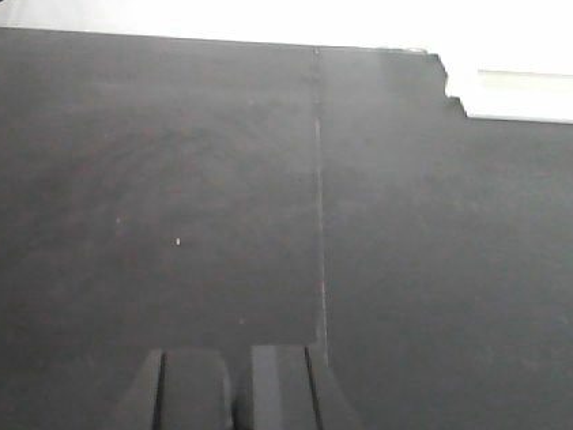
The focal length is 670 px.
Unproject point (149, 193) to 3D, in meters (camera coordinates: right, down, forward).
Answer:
(-0.100, -0.015, 0.481)

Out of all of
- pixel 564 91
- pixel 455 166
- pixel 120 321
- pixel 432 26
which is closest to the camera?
pixel 120 321

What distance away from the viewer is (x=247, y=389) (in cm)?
9.9

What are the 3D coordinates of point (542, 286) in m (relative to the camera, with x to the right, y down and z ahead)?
(0.153, 0.043, 0.418)

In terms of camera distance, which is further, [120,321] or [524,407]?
[120,321]

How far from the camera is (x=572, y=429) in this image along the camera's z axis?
1.051 ft

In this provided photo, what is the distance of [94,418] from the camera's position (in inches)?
11.74

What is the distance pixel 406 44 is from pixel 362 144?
0.28 m

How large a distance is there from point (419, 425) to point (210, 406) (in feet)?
0.79

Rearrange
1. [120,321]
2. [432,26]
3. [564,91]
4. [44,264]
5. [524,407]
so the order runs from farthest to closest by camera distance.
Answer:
[432,26]
[564,91]
[44,264]
[120,321]
[524,407]

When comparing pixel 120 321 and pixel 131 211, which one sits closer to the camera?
pixel 120 321

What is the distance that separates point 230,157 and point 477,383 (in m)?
0.28

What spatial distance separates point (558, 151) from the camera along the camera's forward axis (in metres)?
0.58

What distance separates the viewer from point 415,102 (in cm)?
66.4

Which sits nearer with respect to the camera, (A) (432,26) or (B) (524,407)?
(B) (524,407)

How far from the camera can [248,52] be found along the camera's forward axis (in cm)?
77.4

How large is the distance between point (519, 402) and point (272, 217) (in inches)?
7.88

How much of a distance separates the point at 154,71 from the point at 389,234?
36.4 cm

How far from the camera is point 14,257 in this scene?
401mm

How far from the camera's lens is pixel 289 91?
26.51 inches

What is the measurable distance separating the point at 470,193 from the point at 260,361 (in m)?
0.43

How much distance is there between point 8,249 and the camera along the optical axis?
1.338ft

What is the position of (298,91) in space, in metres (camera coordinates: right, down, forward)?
(0.012, -0.123, 0.675)
